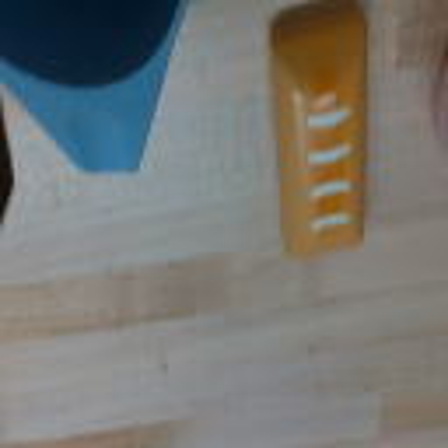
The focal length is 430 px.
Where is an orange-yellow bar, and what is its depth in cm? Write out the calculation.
Location: (320, 57)
Edges: (277, 132), (364, 126)
Span in pixels = sqrt((364 - 277)^2 + (132 - 126)^2) = 87 px
Real span ≈ 4.2 cm
Distance = focal length * real span / span in pixels = 430 * 4.2 / 87 = 20.8 cm
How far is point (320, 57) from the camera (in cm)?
20.2
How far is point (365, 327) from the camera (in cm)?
28.4
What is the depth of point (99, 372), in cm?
29.4
